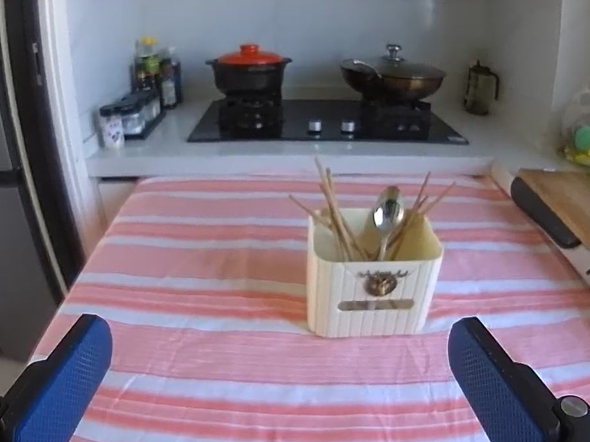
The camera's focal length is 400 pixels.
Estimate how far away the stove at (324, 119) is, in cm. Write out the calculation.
Actual size ≈ 73.9 cm
Endpoints: (201, 118), (444, 121)
Size in pixels = sqrt((444 - 201)^2 + (121 - 118)^2) = 243 px
Distance = focal length * actual size / size in pixels = 400 * 73.9 / 243 = 121.6 cm
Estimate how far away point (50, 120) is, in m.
0.806
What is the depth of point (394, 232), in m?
0.537
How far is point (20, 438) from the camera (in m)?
0.059
